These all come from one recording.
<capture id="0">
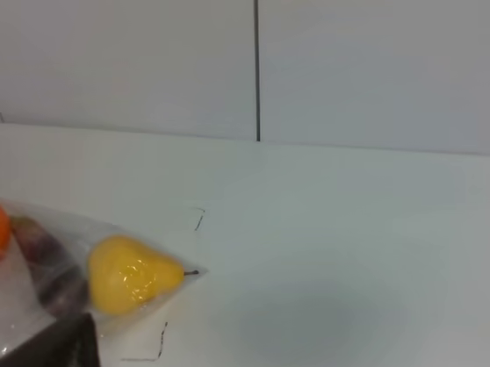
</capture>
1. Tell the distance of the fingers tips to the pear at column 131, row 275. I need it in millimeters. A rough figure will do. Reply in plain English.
From the fingertips, the distance to the pear at column 131, row 275 comes to 421 mm.
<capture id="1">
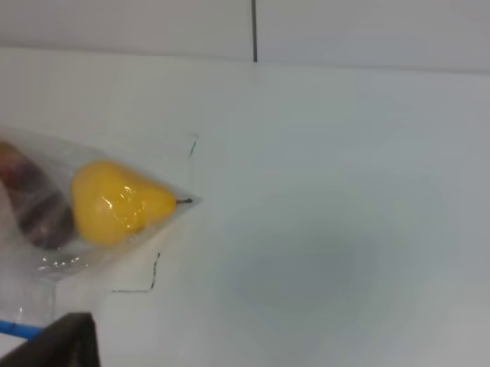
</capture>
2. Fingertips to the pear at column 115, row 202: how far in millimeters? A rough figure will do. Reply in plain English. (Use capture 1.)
The distance separating the pear at column 115, row 202 from the fingertips is 387 mm.
